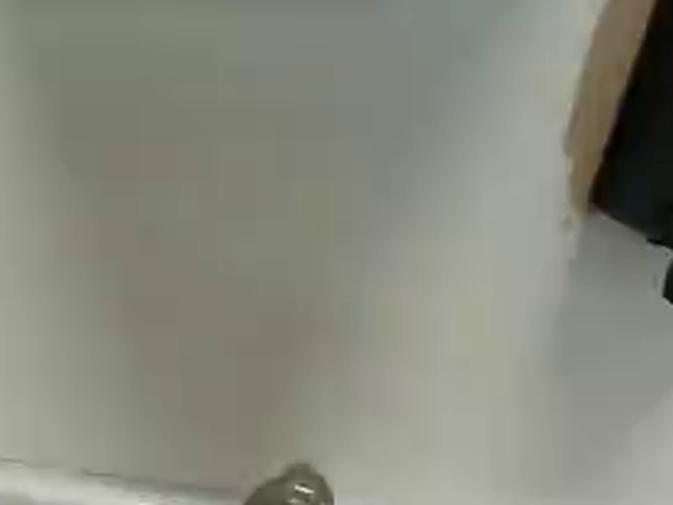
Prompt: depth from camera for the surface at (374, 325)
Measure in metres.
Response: 0.385 metres from the camera.

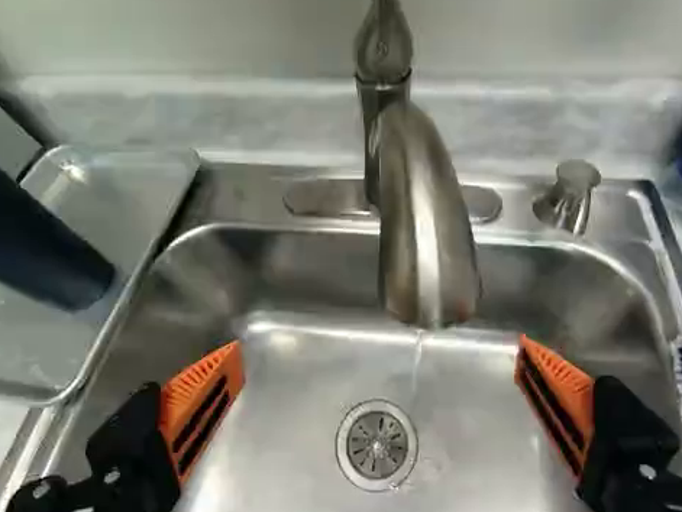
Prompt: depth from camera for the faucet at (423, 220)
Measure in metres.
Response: 0.157 metres from the camera.

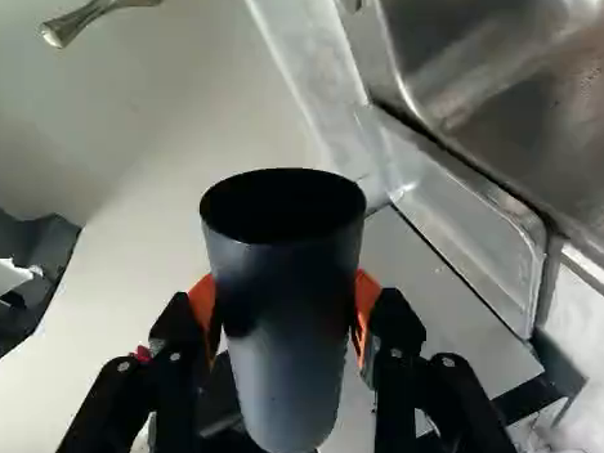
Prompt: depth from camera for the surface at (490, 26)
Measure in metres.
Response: 0.337 metres from the camera.

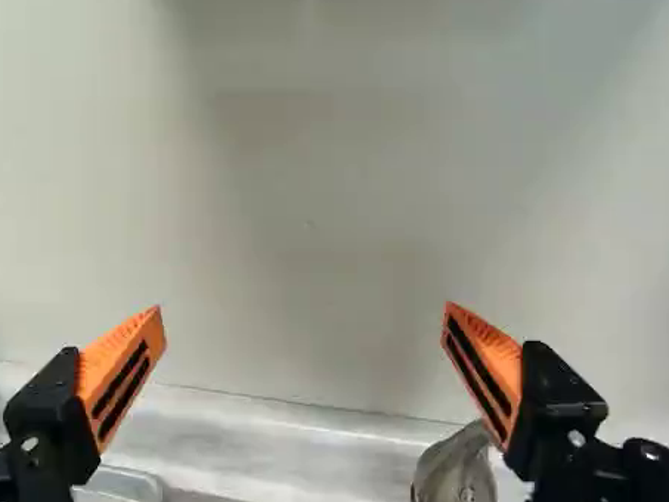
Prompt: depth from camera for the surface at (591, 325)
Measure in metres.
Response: 0.286 metres from the camera.

